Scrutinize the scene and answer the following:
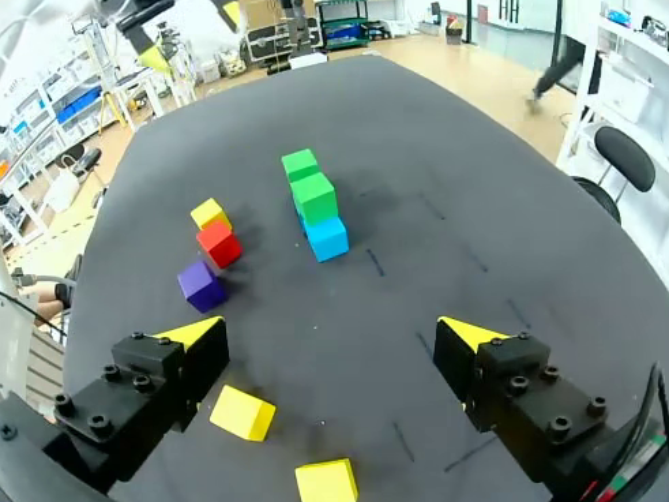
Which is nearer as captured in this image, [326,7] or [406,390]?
[406,390]

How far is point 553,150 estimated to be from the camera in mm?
1451

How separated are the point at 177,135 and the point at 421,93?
0.484m

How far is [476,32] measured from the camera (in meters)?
2.942

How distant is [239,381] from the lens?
20.2 cm

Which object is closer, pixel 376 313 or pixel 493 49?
pixel 376 313

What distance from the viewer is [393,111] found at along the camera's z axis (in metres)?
0.420

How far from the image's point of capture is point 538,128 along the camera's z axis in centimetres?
161.4

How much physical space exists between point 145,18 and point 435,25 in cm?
500.1

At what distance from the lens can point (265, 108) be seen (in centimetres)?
49.0

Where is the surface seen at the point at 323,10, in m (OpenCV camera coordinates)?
(-0.172, -3.232, 2.894)

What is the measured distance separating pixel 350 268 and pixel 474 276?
110 millimetres

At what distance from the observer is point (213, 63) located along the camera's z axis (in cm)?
292.3

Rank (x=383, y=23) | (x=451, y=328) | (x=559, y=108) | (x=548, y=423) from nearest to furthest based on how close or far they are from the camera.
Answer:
(x=548, y=423) < (x=451, y=328) < (x=559, y=108) < (x=383, y=23)

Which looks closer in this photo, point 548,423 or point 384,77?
point 548,423

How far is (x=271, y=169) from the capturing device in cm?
35.9

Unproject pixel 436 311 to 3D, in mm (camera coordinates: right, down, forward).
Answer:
(81, 50, 217)

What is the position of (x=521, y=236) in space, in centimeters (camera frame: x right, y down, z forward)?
(18.6, -1.0, 24.4)

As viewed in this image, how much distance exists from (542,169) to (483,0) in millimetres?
4349

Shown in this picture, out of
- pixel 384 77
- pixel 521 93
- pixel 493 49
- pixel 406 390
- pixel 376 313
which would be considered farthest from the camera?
pixel 493 49

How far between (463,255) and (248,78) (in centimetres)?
346.3

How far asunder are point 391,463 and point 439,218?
223mm

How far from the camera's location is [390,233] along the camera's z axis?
0.890ft
